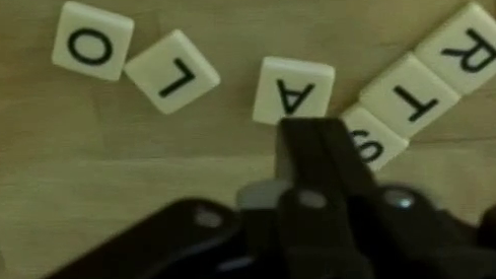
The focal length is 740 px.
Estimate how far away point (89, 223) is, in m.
0.23
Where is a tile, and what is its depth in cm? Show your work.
Pixel: (293, 87)
Edge pixels: (257, 87), (329, 100)
Size in pixels = √((329 − 257)² + (100 − 87)²) = 73 px
Real size ≈ 1.9 cm
Depth = focal length × real size ÷ size in pixels = 740 × 1.9 ÷ 73 = 19.3 cm
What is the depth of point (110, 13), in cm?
19.0
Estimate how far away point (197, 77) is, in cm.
19.5
